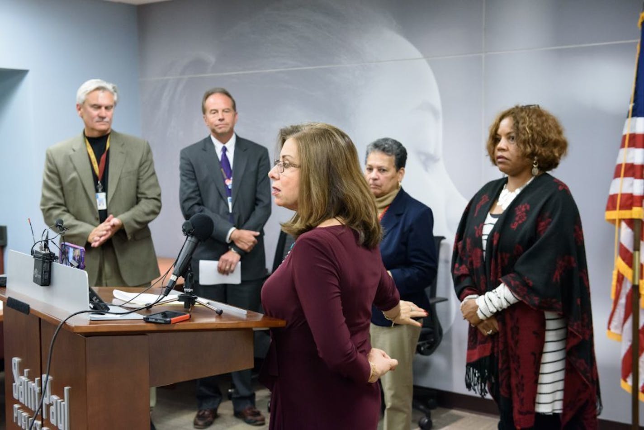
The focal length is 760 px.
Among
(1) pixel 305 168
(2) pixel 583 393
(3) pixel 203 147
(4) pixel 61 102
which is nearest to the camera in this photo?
(1) pixel 305 168

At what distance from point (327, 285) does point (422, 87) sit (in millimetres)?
3150

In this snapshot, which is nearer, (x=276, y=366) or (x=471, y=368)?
(x=276, y=366)

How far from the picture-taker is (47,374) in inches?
84.2

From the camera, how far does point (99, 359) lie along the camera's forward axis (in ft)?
6.51

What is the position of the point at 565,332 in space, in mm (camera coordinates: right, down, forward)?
(1036, 498, 3227)

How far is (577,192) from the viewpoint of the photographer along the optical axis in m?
4.31

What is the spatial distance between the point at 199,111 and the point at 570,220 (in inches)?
140

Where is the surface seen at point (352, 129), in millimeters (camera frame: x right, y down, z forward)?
(206, -585, 5191)

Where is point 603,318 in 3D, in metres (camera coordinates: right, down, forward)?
(1.58, 0.58, 4.27)

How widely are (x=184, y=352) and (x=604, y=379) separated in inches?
118

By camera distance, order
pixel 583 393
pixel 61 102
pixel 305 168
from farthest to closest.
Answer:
pixel 61 102 → pixel 583 393 → pixel 305 168

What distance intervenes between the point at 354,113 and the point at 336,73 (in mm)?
323

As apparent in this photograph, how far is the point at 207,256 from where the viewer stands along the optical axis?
14.7ft

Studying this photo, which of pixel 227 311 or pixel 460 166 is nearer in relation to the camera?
pixel 227 311

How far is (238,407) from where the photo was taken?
464 centimetres

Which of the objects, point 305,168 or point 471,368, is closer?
point 305,168

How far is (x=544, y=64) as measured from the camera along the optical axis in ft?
14.3

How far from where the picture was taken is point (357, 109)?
515cm

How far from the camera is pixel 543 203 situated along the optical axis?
3174 mm

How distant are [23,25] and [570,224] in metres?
4.28

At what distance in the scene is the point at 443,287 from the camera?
4887 millimetres

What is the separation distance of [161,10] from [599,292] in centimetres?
403
